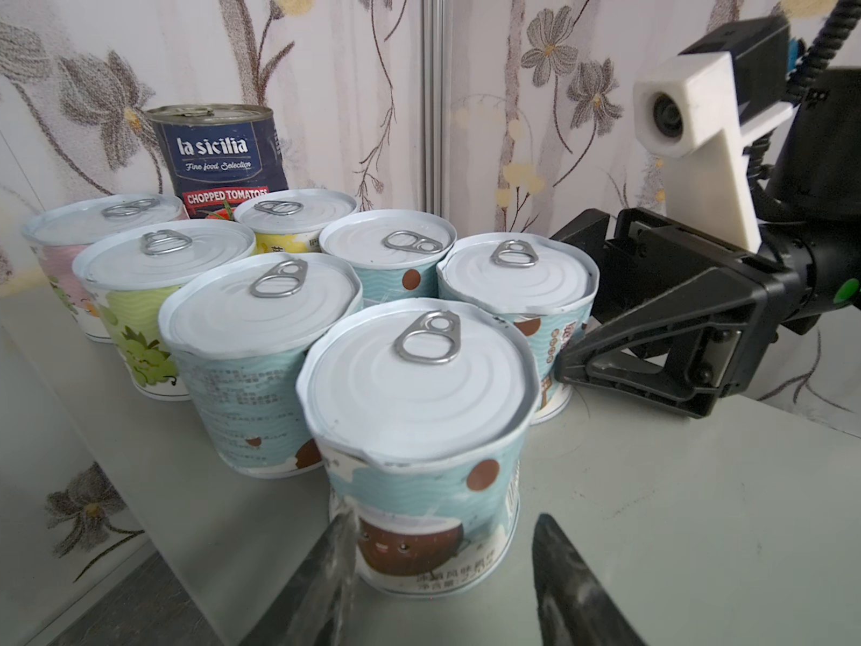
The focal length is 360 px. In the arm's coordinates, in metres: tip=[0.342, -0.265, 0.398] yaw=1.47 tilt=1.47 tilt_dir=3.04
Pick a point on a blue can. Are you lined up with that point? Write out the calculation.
Blue can: at (218, 140)
Where the gripper would land if lowered vertically: (440, 526)
Error right in the picture: about -0.136 m
Error up in the picture: about 0.190 m
Picture right, in the arm's axes = (cos(yaw), sin(yaw)) = (cos(1.47), sin(1.47)) = (0.101, 0.995)
Picture up, in the arm's axes = (-sin(yaw), cos(yaw)) = (-0.995, 0.101)
Move = error right * picture right + error up * picture up = -0.136 * (0.101, 0.995) + 0.190 * (-0.995, 0.101) = (-0.203, -0.116) m
Goal = tip + move = (0.342, -0.265) + (-0.203, -0.116) = (0.139, -0.381) m
Distance to move = sqrt((-0.203)^2 + (-0.116)^2) = 0.234 m
Lined up (within 0.02 m)? 0.234 >= 0.02, so no
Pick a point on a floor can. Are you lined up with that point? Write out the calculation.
Floor can: at (418, 380)
Where the gripper would land if lowered vertically: (440, 526)
Error right in the picture: about -0.006 m
Error up in the picture: about 0.031 m
Picture right, in the arm's axes = (cos(yaw), sin(yaw)) = (cos(1.47), sin(1.47)) = (0.101, 0.995)
Picture up, in the arm's axes = (-sin(yaw), cos(yaw)) = (-0.995, 0.101)
Move = error right * picture right + error up * picture up = -0.006 * (0.101, 0.995) + 0.031 * (-0.995, 0.101) = (-0.031, -0.003) m
Goal = tip + move = (0.342, -0.265) + (-0.031, -0.003) = (0.311, -0.268) m
Distance to move = sqrt((-0.031)^2 + (-0.003)^2) = 0.031 m
Lined up (within 0.02 m)? 0.031 >= 0.02, so no
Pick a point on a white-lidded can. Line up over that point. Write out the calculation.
White-lidded can: at (243, 321)
Where the gripper would land if lowered vertically: (440, 526)
Error right in the picture: about -0.072 m
Error up in the picture: about 0.060 m
Picture right, in the arm's axes = (cos(yaw), sin(yaw)) = (cos(1.47), sin(1.47)) = (0.101, 0.995)
Picture up, in the arm's axes = (-sin(yaw), cos(yaw)) = (-0.995, 0.101)
Move = error right * picture right + error up * picture up = -0.072 * (0.101, 0.995) + 0.060 * (-0.995, 0.101) = (-0.067, -0.066) m
Goal = tip + move = (0.342, -0.265) + (-0.067, -0.066) = (0.275, -0.331) m
Distance to move = sqrt((-0.067)^2 + (-0.066)^2) = 0.094 m
Already lined up (within 0.02 m)? 0.094 >= 0.02, so no
